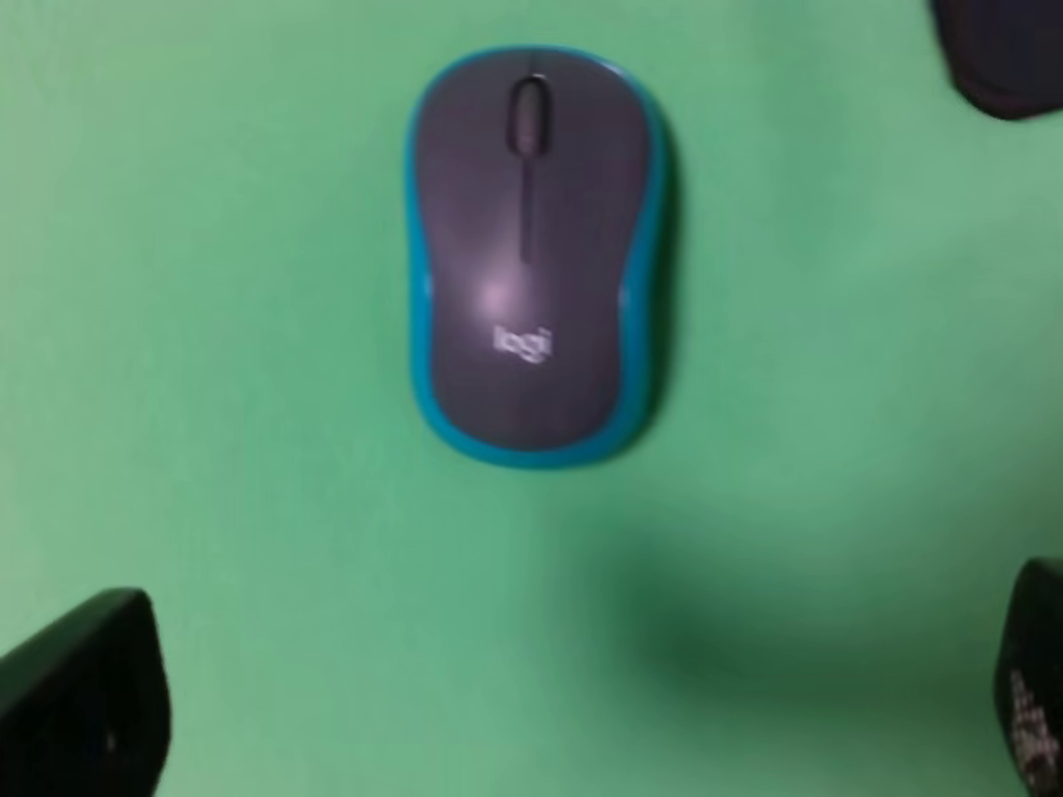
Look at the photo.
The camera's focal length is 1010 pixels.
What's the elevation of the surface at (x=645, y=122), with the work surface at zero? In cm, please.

2.2

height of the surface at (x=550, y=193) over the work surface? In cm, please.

3.5

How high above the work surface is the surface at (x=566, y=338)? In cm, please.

3.8

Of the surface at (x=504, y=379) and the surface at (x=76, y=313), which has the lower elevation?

surface at (x=76, y=313)

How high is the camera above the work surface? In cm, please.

25.5

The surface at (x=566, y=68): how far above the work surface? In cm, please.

2.3

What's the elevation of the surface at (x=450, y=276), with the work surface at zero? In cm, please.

3.6

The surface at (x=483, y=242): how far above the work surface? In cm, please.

3.7

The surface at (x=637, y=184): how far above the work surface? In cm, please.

2.9

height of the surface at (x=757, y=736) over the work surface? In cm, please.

0.0

